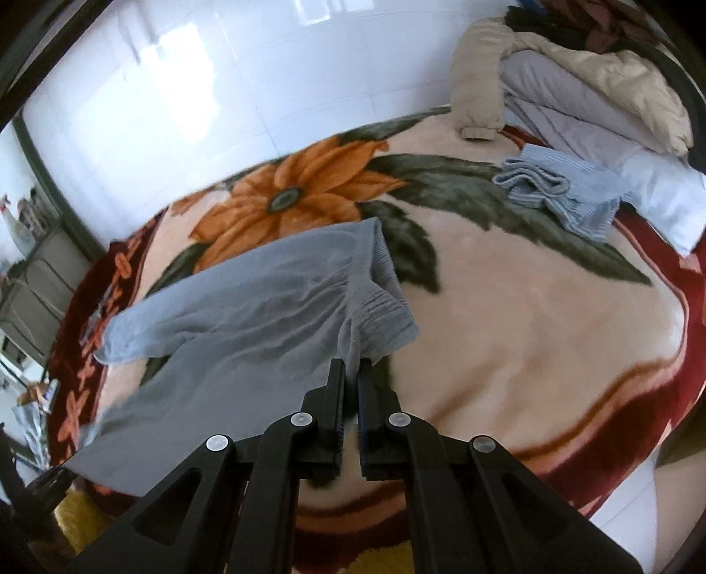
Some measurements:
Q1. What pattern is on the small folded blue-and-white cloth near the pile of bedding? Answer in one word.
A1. Stripes

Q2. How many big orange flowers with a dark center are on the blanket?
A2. There is one big orange flower.

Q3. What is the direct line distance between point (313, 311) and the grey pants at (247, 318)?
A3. roughly 82 millimetres

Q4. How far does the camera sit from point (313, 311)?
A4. roughly 277 millimetres

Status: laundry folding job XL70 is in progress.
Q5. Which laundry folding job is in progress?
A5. The job in progress is XL70.

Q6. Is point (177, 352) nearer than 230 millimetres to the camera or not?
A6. no

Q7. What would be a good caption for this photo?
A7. A black gripper reaches for a grey garment spread out on a bed.

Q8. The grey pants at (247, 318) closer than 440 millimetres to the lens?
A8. yes

